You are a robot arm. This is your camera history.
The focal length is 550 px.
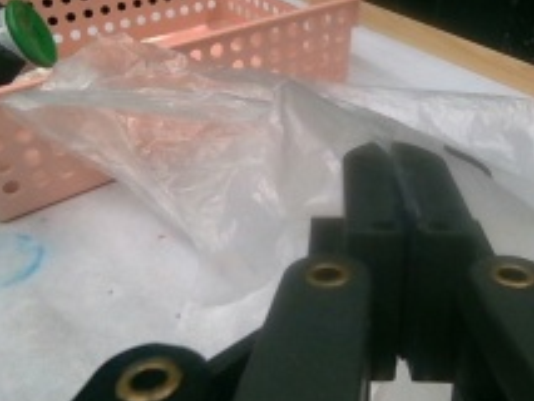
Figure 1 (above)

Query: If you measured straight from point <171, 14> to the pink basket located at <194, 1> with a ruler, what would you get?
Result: 2.6 cm.
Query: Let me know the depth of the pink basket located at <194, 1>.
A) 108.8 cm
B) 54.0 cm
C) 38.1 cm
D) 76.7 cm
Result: B
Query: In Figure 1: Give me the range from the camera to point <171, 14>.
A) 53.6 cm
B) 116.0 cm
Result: A
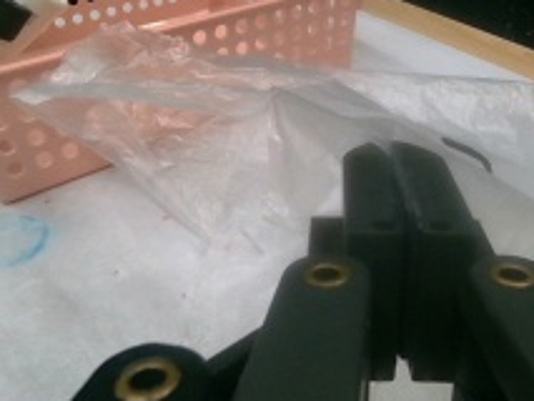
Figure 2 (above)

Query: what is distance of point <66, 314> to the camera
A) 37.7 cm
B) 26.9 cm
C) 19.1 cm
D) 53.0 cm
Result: B
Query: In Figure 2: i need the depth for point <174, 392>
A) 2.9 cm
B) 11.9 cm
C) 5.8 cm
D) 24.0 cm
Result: C
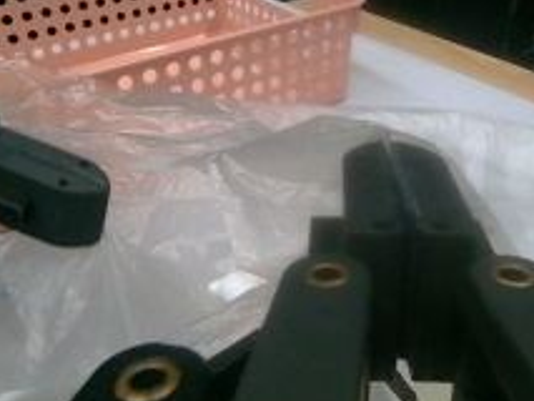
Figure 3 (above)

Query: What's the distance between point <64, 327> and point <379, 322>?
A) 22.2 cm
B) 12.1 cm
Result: A
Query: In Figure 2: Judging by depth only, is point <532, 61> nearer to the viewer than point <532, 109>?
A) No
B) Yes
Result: A
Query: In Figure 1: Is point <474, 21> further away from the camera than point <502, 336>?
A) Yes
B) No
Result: A
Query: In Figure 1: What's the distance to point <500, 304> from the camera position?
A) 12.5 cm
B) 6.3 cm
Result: B
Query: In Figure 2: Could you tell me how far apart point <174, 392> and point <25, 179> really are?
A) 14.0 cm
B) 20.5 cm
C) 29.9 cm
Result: C
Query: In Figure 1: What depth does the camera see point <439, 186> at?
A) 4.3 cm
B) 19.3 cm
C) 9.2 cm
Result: C
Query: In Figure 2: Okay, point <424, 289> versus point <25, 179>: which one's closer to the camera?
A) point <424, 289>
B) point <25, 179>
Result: A
